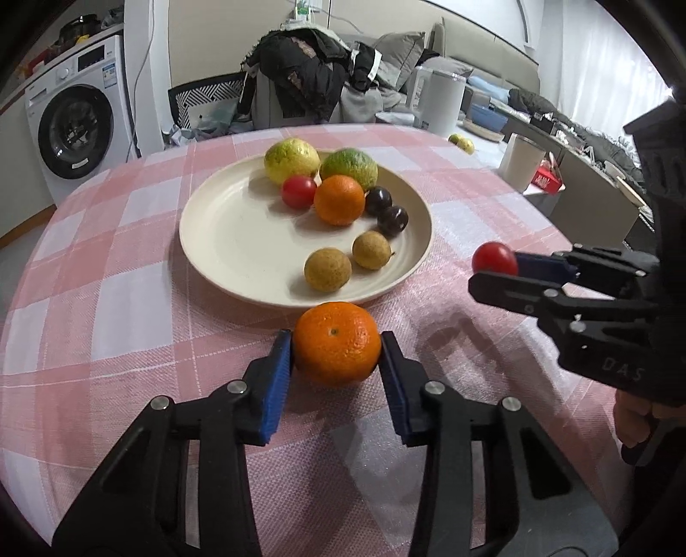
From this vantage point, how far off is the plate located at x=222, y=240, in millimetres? Looks like 192mm.
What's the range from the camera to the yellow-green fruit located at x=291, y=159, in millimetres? About 216mm from the camera.
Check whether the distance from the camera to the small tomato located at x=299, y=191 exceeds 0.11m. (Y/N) Y
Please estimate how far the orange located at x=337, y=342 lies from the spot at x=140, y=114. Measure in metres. They're about 1.432m apart.
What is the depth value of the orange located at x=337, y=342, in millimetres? It's 107mm away.
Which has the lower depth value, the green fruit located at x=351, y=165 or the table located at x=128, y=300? I'd say the table.
